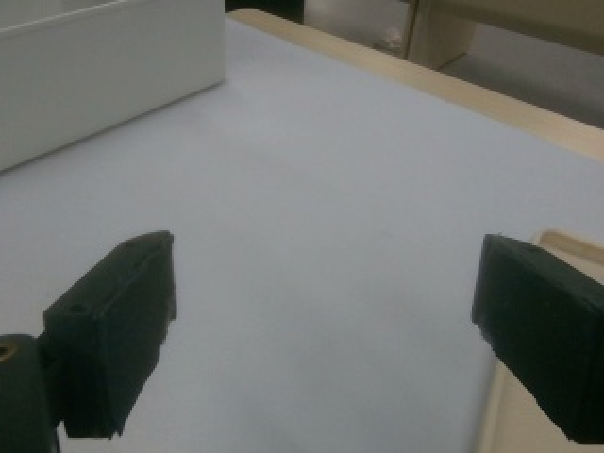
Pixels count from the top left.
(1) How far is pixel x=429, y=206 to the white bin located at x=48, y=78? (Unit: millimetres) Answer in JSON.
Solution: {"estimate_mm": 280}
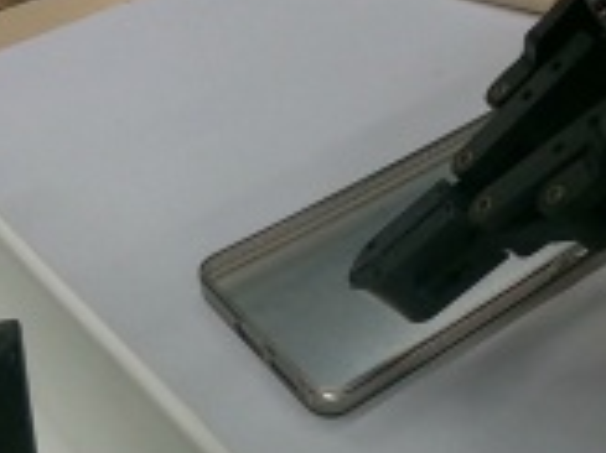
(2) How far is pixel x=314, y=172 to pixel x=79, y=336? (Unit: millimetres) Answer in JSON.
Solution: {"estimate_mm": 194}
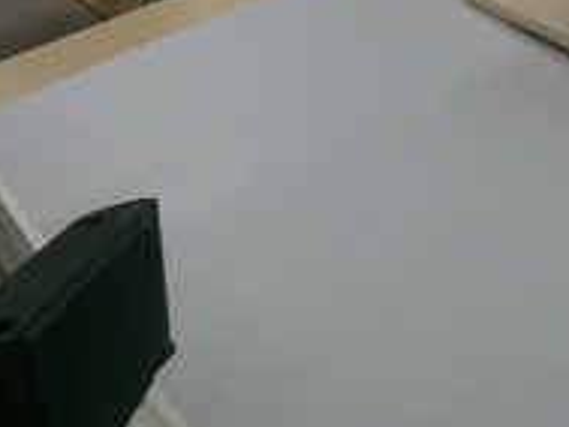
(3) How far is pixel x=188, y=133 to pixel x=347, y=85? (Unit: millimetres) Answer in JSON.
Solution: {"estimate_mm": 92}
